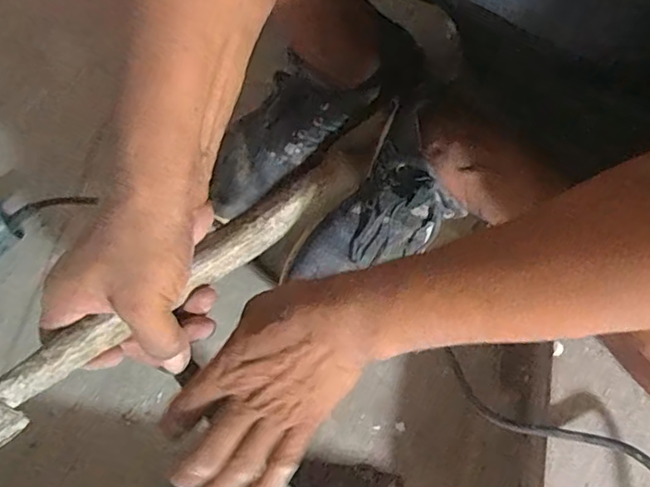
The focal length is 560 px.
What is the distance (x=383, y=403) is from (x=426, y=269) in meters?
0.228

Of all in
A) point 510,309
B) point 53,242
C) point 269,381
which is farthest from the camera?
point 53,242

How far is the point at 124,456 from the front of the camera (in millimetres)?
525

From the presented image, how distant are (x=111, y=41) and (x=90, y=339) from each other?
1.696ft

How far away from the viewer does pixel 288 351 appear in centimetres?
36.5

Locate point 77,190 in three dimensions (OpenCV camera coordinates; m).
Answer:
(-0.270, -0.057, 0.655)

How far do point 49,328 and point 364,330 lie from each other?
0.195 metres

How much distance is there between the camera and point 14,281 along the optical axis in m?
0.610

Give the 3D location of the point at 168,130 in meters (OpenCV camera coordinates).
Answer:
(-0.085, -0.062, 0.327)

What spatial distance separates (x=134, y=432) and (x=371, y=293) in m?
0.316

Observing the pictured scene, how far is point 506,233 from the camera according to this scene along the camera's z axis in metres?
0.308

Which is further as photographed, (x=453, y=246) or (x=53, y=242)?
(x=53, y=242)

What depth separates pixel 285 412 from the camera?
369 mm

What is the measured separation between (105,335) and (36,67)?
0.523 metres

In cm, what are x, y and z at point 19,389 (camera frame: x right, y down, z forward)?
(-18.0, 8.8, 35.0)

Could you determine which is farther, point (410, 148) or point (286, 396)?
point (410, 148)

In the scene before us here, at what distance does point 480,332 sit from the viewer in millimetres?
315

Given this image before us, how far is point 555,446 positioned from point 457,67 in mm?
319

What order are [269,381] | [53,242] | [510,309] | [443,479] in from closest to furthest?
[510,309] < [269,381] < [443,479] < [53,242]

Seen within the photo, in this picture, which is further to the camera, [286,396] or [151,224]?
[286,396]

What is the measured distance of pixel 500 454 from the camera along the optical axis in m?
0.482

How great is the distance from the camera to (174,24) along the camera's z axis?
1.045ft

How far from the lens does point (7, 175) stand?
2.202 ft
